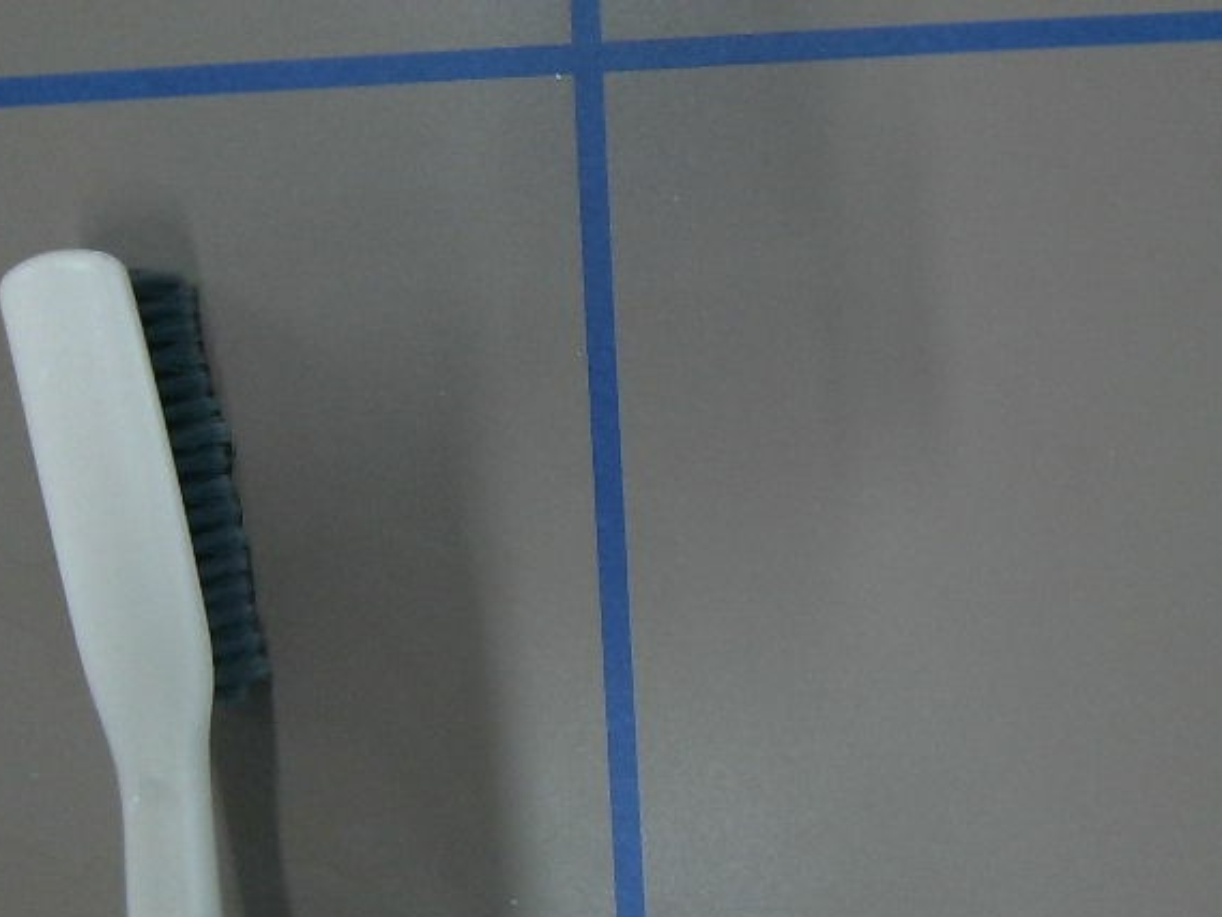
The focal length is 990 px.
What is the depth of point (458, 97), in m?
0.34
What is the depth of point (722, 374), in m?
0.34
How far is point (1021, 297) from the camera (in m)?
0.34
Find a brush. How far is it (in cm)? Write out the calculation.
Pixel: (125, 419)
Endpoints: (80, 652), (257, 619)
Apparent size = √((257 − 80)² + (652 − 619)²) = 180 px
Real size ≈ 5.6 cm
Distance from the camera = focal length × real size ÷ apparent size = 990 × 5.6 ÷ 180 = 30.8 cm
